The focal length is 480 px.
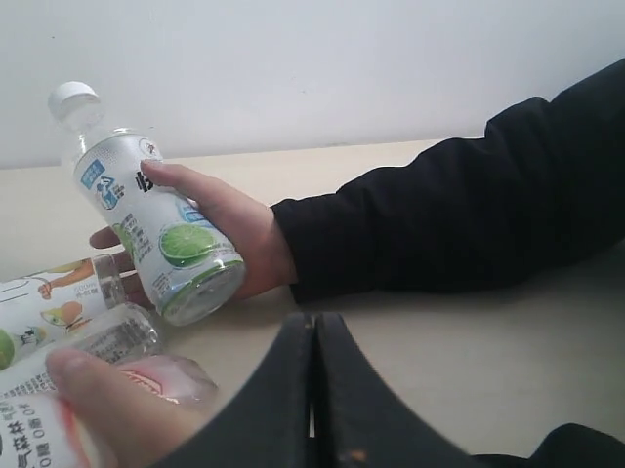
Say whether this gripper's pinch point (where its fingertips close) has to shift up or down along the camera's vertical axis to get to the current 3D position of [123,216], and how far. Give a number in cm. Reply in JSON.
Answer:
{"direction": "up", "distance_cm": 3.3}

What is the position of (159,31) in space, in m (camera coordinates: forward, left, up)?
(0.587, 0.183, 0.224)

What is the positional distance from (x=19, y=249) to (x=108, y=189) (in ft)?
0.80

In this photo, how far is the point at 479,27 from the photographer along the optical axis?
64.9cm

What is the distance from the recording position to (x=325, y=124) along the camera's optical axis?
2.282 ft

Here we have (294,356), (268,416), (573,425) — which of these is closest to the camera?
(268,416)

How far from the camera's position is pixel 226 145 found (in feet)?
2.26

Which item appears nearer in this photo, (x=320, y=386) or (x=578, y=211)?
(x=320, y=386)

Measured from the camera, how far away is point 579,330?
1.259 ft

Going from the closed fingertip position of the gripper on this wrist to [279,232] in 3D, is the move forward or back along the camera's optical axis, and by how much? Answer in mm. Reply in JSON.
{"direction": "forward", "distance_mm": 221}

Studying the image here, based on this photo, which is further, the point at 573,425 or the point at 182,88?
the point at 182,88

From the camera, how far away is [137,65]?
0.61 metres

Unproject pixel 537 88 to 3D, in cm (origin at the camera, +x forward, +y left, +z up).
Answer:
(71.7, -33.4, 18.9)

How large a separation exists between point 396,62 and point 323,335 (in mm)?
615

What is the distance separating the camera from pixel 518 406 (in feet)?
1.08

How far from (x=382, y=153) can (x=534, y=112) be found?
0.33 meters

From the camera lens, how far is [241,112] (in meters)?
0.66

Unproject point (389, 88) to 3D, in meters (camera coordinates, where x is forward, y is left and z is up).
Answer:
(0.678, -0.110, 0.180)

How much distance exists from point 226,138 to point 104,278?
390mm

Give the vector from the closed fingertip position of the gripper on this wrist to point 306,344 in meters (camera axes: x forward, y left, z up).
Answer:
(-0.021, 0.003, 0.007)

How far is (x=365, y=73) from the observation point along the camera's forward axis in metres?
0.66

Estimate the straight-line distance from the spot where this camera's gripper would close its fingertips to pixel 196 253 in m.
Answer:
0.18

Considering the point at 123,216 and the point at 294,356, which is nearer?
the point at 294,356

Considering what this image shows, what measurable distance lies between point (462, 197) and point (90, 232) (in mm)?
384

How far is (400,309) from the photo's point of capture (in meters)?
0.41

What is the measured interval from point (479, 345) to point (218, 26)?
46.8cm

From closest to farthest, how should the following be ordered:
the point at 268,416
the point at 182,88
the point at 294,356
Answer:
the point at 268,416 → the point at 294,356 → the point at 182,88
